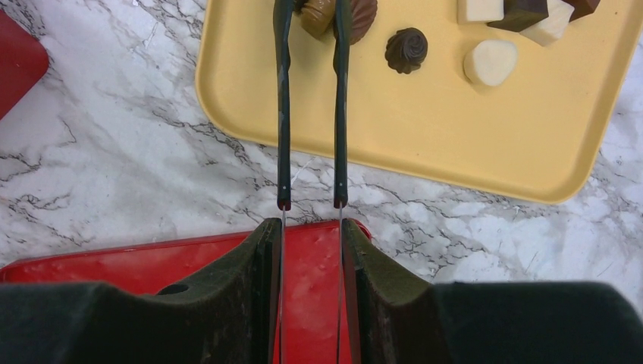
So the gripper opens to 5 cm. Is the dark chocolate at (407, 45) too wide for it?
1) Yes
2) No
2) No
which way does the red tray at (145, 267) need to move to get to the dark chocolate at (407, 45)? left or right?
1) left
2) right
2) right
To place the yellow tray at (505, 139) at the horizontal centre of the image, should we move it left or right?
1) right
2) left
2) left
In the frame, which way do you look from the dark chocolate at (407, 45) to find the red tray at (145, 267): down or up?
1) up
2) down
2) down
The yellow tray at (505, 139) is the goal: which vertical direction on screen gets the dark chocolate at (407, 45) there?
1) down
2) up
1) down
